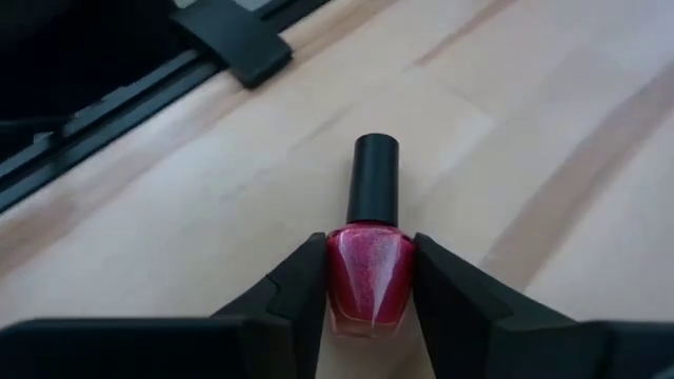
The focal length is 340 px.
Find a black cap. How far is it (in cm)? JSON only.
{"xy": [373, 195], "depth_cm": 10.0}
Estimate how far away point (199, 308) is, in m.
0.098
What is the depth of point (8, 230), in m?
0.108
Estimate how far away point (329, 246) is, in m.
0.095
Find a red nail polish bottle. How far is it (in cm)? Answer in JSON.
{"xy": [371, 248], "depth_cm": 9.1}
